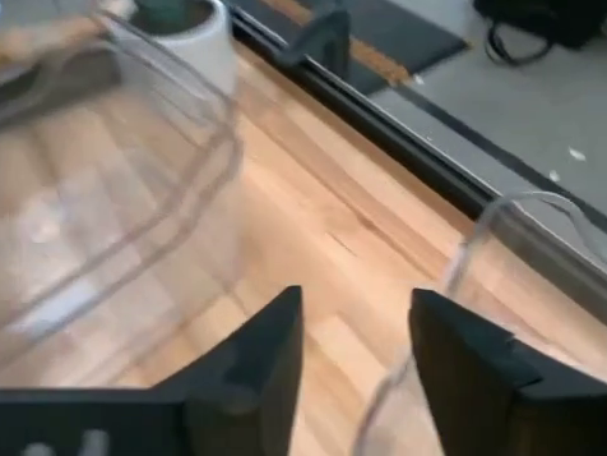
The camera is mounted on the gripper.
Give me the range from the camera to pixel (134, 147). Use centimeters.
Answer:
about 37.6 centimeters
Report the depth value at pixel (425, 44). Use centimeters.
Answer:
about 196.9 centimeters
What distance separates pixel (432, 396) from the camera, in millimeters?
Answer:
about 87 millimeters
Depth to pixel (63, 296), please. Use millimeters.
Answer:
about 289 millimeters
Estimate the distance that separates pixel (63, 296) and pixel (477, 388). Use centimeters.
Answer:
about 29.5 centimeters
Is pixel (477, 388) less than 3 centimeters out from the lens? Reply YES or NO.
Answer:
NO
